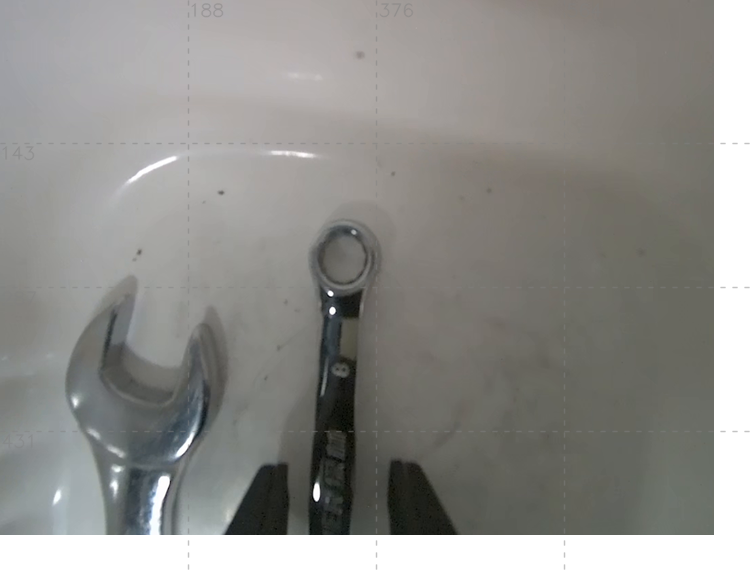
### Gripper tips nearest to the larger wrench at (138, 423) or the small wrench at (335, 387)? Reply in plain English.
The small wrench sits closer.

